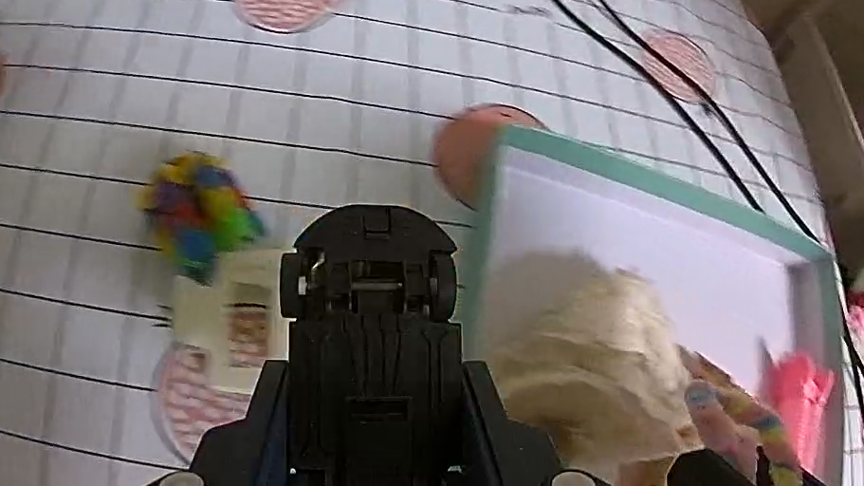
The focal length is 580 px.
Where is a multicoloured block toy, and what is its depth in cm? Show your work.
Position in the image: (201, 216)
Opposite edges: (156, 245), (238, 182)
Span in the image = √((238 − 156)² + (245 − 182)²) = 103 px
Actual span ≈ 4.2 cm
Distance from the camera = focal length × actual span ÷ span in the image = 580 × 4.2 ÷ 103 = 23.7 cm
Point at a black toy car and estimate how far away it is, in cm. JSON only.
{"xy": [367, 382], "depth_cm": 10.6}
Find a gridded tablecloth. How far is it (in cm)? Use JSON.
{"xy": [13, 243], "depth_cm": 22.7}
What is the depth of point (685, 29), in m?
0.369
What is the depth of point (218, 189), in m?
0.223
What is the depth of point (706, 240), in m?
0.289
